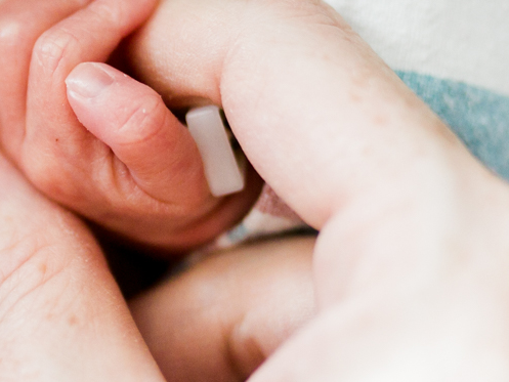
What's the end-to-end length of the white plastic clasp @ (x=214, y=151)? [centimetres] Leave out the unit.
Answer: 1.4
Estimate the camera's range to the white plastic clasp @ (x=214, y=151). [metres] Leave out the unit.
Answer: 0.160
